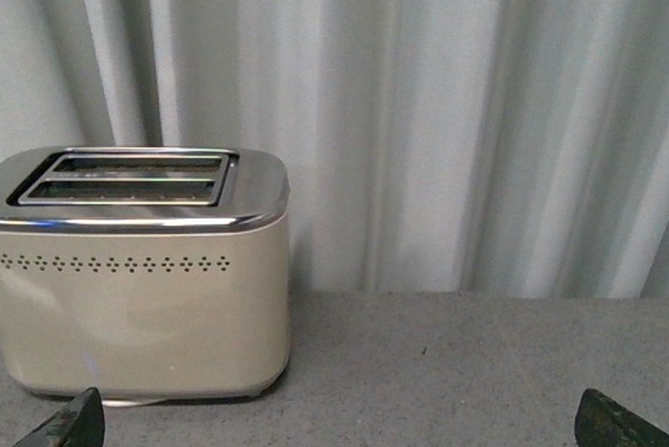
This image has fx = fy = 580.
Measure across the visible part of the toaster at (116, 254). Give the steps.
Real size ≈ 22.1 cm
Opposite edges: (116, 148), (116, 399)
Apparent size = 399 - 148 = 251 px
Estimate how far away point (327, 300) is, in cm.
64.2
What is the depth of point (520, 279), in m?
0.666
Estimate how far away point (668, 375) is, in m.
0.531
